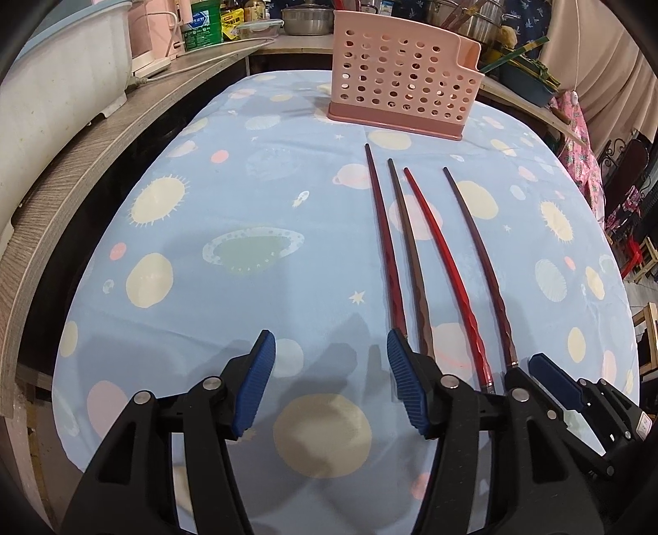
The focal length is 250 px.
How far off is the surface at (488, 93) from whoever took this picture? Tell me briefly.
Roughly 0.472 m from the viewpoint.

how much further is the surface at (491, 253) than the surface at (302, 358) from the cam
Tell me briefly.
Around 0.045 m deeper.

Figure out whether the surface at (444, 333) or the surface at (429, 205) is nearer the camera. Answer in a sentence.
The surface at (444, 333) is nearer.

Depth reading at the surface at (167, 228)? Answer in a sentence.
That's 0.182 m.

depth from camera for the surface at (188, 157)
Tell me briefly.
Approximately 0.231 m.

What distance is there between the surface at (167, 228) and the surface at (444, 333)? Tell me briefly.
roughly 0.228 m

